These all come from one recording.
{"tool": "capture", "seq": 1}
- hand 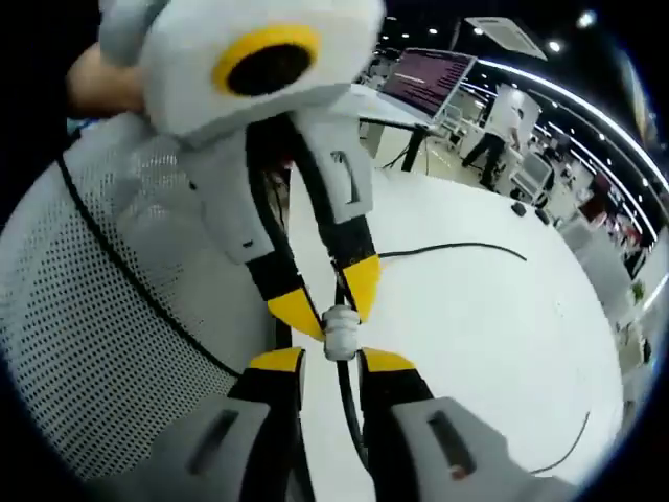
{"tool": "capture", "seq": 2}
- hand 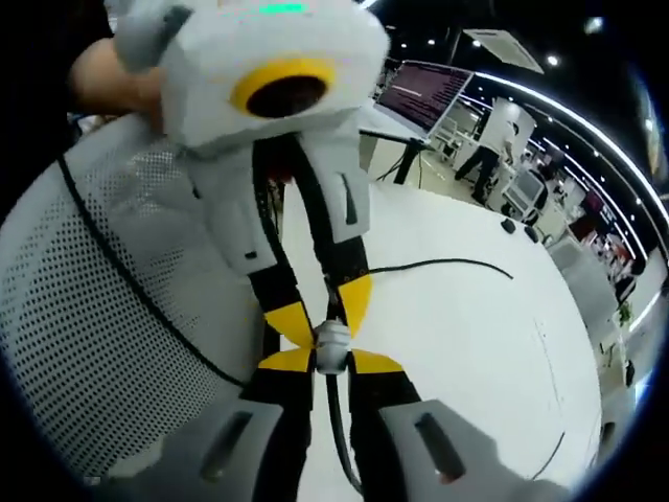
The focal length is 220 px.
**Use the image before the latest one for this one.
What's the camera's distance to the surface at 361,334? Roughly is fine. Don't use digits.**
Two hundred forty millimetres

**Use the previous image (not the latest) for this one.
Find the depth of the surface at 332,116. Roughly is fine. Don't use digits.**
Eighty-six millimetres

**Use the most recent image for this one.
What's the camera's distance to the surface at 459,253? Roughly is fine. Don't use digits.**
Four hundred thirty-three millimetres

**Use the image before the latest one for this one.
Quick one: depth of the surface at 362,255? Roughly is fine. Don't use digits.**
One hundred eleven millimetres

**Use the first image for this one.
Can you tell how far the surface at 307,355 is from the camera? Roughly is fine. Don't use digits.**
Two hundred fourteen millimetres

